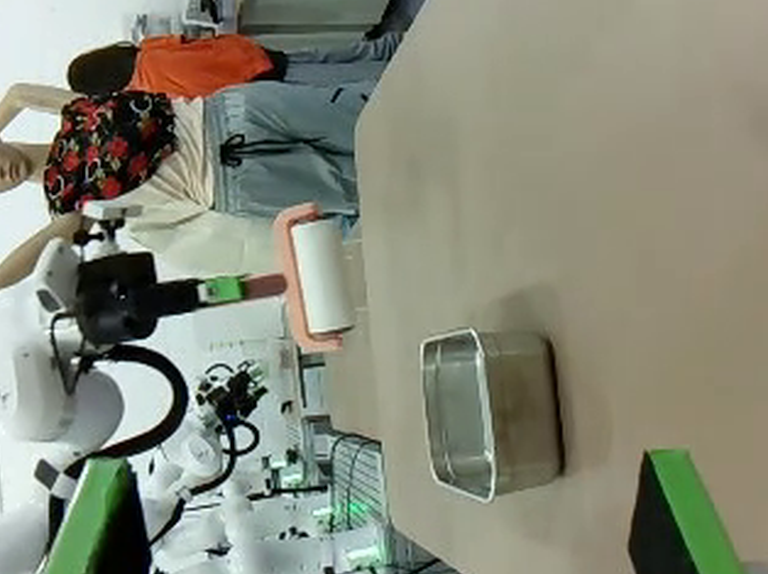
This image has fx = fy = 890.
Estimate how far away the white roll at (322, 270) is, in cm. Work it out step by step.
Real size ≈ 10.1 cm
Edge pixels: (313, 220), (333, 331)
Size in pixels = sqrt((333 - 313)^2 + (331 - 220)^2) = 113 px
Distance = focal length * real size / size in pixels = 890 * 10.1 / 113 = 79.5 cm
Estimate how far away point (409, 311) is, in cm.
102.1
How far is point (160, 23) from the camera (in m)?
4.955
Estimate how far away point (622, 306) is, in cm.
52.2
